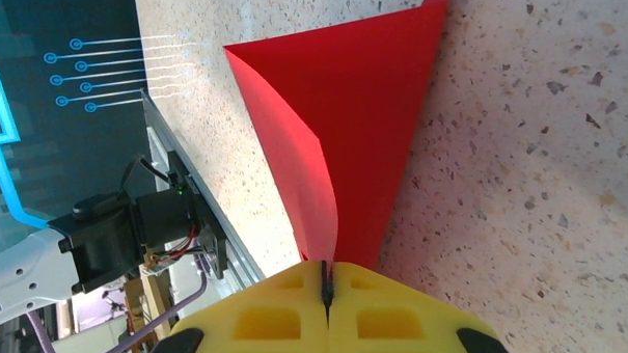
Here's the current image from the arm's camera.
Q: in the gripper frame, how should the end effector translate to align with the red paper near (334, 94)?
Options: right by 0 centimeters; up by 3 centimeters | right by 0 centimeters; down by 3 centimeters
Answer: right by 0 centimeters; up by 3 centimeters
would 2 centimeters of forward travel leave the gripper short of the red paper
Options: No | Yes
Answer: Yes
